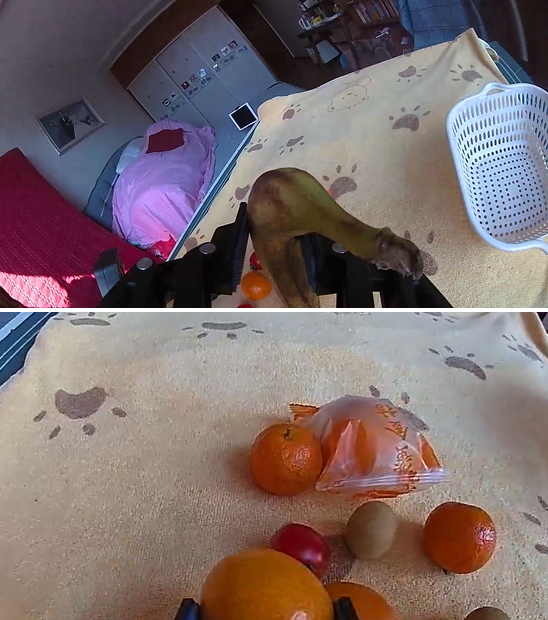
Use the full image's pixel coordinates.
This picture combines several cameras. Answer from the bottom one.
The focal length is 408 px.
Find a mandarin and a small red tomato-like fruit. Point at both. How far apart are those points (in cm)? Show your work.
Mandarin: at (458, 537), depth ~ 18.5 cm
Small red tomato-like fruit: at (303, 545), depth ~ 18.0 cm
Difference in the image plane ~ 7.9 cm
Depth difference = 18.5 - 18.0 = 0.5 cm
Total distance = sqrt(difference in the image plane**2 + depth difference**2) = sqrt(7.9**2 + 0.5**2) = 7.9 cm
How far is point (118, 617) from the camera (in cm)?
16.9
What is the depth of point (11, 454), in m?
0.228
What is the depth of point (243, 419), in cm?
27.4
